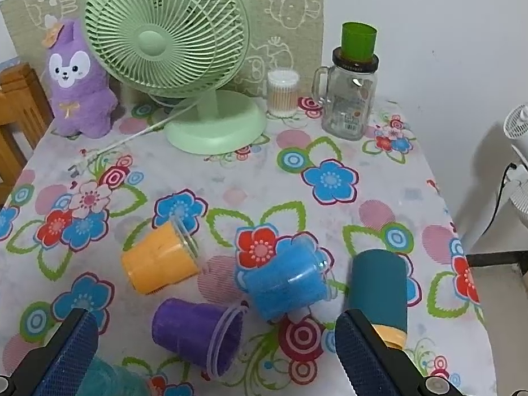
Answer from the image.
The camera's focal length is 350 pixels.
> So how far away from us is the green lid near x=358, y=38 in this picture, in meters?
I'd say 0.419 meters.
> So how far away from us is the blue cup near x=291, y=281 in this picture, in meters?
I'd say 0.334 meters.
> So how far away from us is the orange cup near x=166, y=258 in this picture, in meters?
I'd say 0.369 meters.
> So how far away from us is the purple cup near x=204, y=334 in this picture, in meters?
I'd say 0.298 meters.
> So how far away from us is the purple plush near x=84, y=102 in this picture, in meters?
I'd say 0.567 meters.
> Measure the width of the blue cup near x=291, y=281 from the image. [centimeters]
Around 8.2 centimeters, I'd say.
